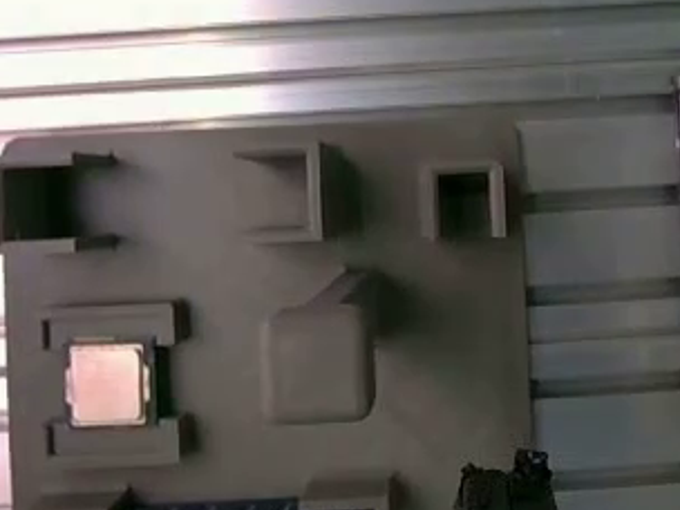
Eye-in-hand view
The range from the camera to the spot at pixel (x=537, y=262) is 37.5 cm.
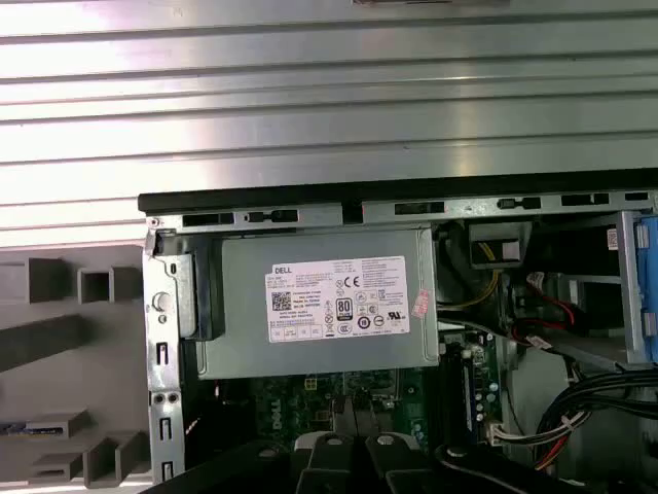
The range from the camera to the spot at pixel (x=497, y=208) is 21.8 cm.
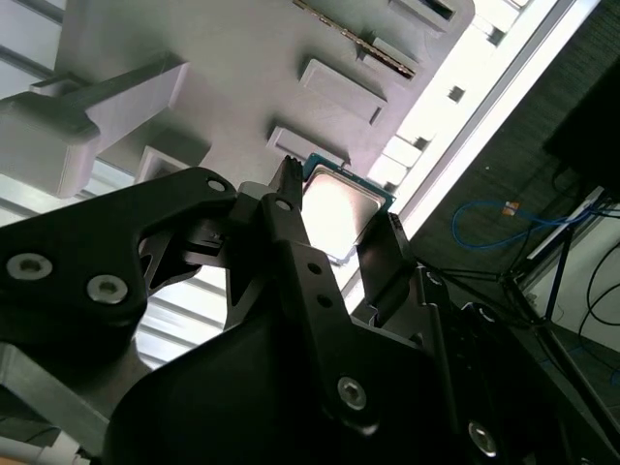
The range from the camera to the spot at pixel (x=545, y=22) is 23.6 cm.
